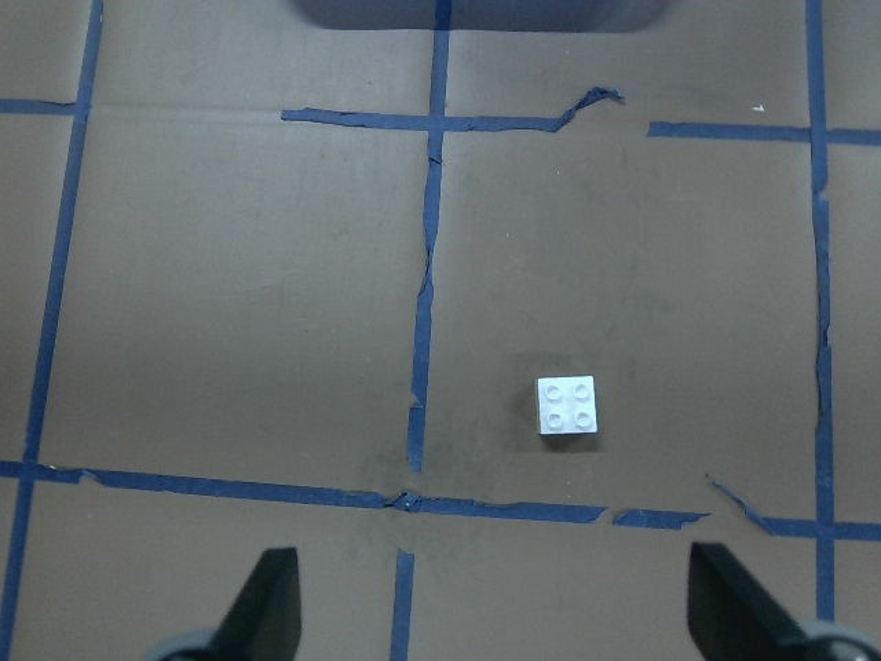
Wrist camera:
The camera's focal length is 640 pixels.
The block at pixel (x=567, y=402) is located 21.2 cm from the end effector's fingertips.
